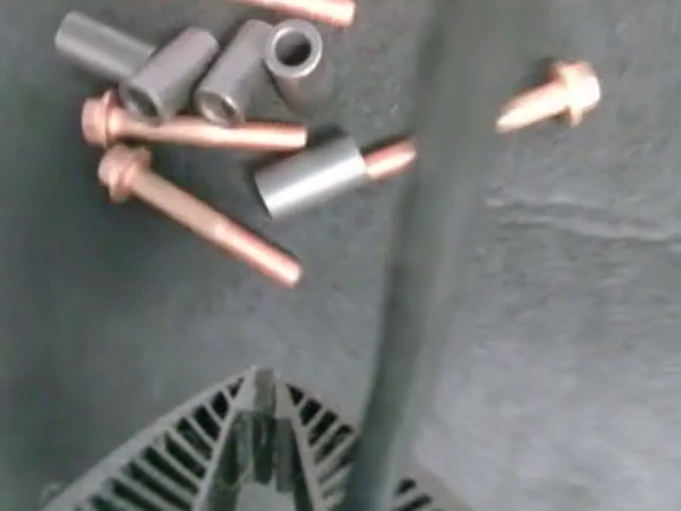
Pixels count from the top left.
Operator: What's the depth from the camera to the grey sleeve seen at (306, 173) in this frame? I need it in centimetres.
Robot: approx. 23.9 cm
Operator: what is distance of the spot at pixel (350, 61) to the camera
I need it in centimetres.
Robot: approx. 25.2 cm
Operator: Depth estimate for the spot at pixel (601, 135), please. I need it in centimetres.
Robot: approx. 24.0 cm
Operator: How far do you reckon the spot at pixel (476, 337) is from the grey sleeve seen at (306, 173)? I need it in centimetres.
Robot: approx. 7.7 cm
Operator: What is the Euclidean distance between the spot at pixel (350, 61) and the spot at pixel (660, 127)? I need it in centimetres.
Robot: approx. 10.4 cm
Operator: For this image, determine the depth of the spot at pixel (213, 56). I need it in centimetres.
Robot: approx. 24.9 cm
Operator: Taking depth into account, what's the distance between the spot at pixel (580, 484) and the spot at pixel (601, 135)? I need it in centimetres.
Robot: approx. 11.1 cm
